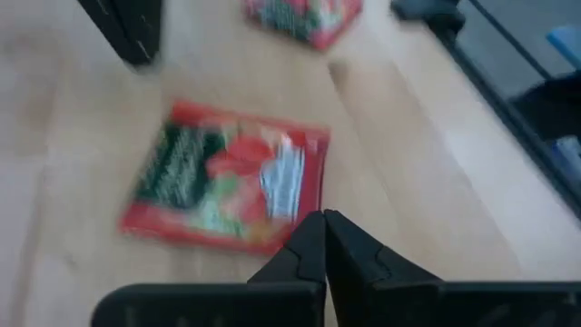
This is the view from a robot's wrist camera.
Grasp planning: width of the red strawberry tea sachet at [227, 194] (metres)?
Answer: About 0.078 m across.
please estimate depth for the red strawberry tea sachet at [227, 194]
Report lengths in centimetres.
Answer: Around 12.4 cm.
